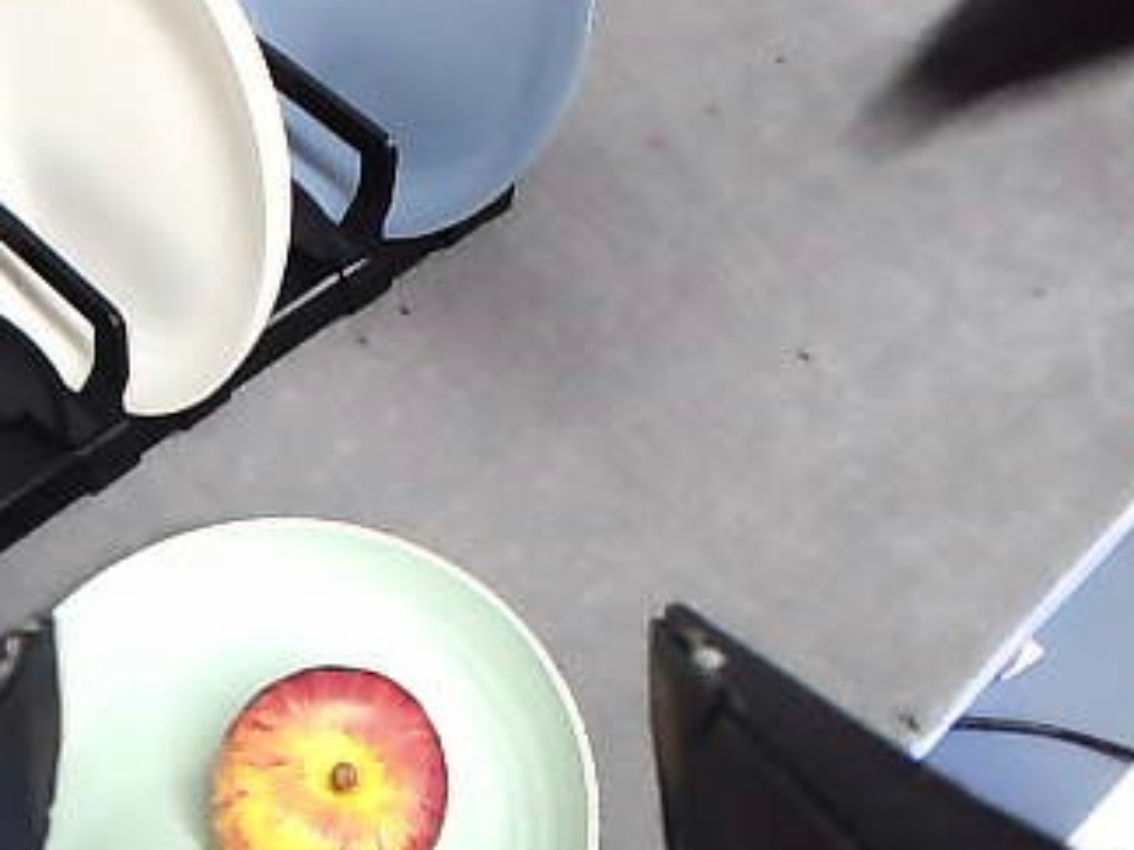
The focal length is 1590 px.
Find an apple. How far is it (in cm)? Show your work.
Position in the image: (327, 795)
Edges: (211, 792), (446, 792)
Size in the image = 446 - 211 = 235 px
Actual size: about 7.0 cm
Distance = focal length * actual size / size in the image = 1590 * 7.0 / 235 = 47.4 cm
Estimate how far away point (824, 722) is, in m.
0.108
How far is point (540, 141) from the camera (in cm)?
60.6
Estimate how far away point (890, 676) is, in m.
0.563
